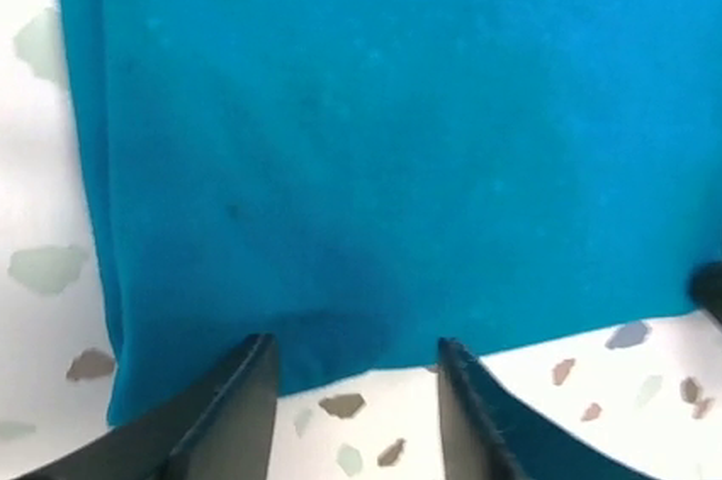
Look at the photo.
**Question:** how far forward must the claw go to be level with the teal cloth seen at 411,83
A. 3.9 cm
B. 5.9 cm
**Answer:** B. 5.9 cm

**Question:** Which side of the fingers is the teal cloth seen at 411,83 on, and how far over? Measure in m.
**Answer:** 0.014 m to the right

